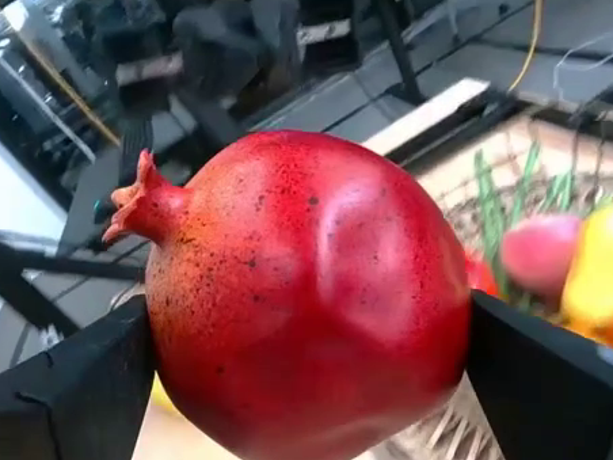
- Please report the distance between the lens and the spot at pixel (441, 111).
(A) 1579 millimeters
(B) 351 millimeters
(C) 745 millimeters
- (C)
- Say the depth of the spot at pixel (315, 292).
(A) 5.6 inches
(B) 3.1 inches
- (B)
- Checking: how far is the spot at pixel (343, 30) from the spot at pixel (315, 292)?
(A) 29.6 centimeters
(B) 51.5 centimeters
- (A)
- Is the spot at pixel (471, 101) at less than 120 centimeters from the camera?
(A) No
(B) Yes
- (B)
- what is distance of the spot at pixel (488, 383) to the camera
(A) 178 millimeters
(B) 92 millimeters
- (B)
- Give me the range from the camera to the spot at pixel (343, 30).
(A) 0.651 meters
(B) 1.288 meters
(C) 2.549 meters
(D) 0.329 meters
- (D)
